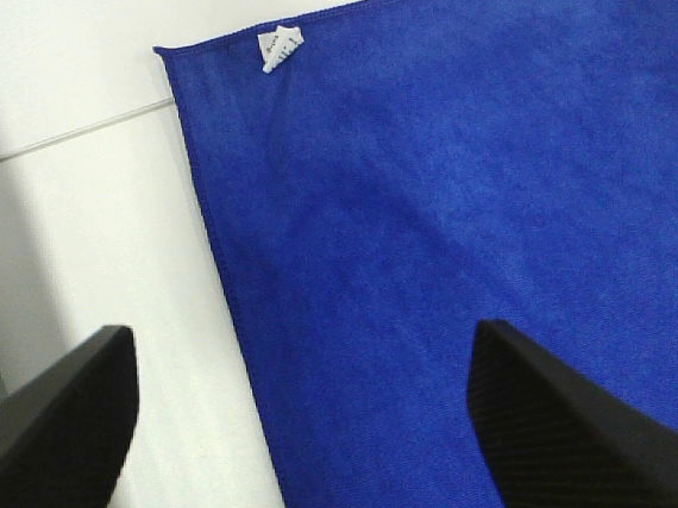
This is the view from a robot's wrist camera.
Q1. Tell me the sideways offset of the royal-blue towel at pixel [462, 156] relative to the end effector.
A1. Right by 9.5cm

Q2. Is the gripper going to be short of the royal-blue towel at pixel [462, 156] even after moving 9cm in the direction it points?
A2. Yep

